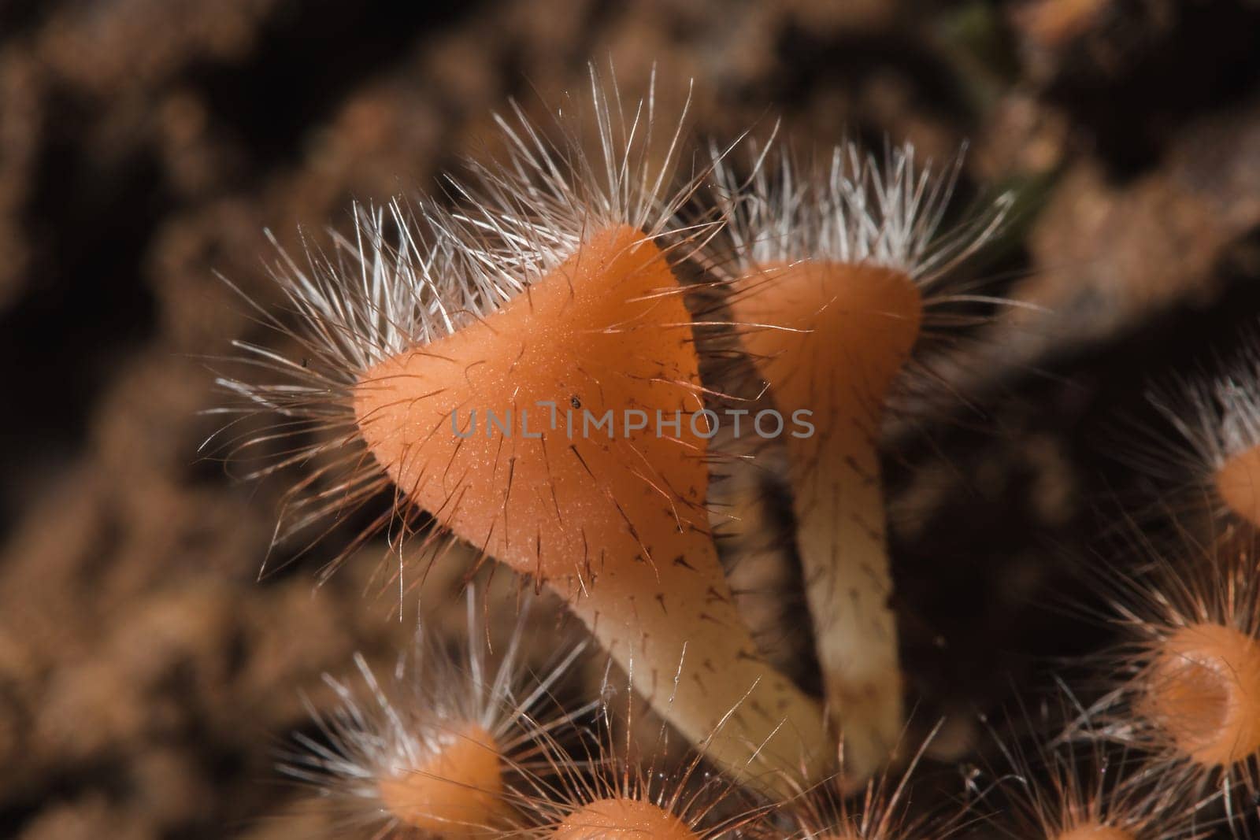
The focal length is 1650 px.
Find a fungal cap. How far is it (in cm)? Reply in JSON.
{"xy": [566, 367], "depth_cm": 5.8}
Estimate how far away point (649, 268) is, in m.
0.060
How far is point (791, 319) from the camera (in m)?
0.070
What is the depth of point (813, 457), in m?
0.073
